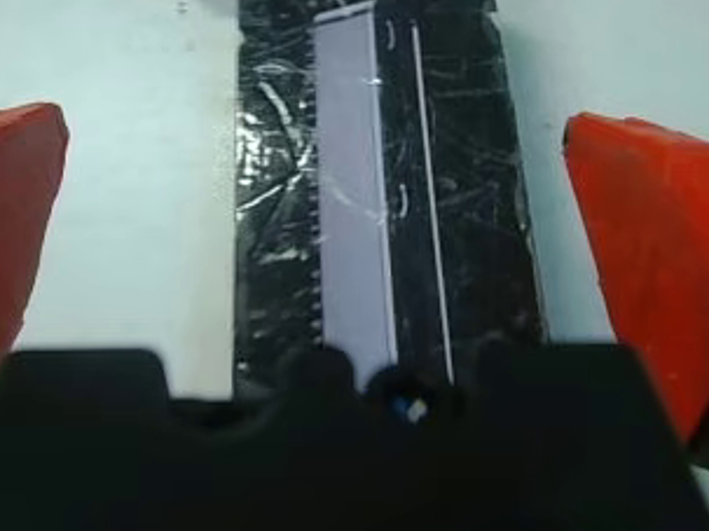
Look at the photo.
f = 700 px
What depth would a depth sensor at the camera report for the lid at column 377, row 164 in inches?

5.5

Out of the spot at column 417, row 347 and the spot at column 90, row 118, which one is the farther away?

spot at column 90, row 118

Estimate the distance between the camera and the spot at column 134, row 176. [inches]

6.8

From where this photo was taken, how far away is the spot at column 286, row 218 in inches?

5.4

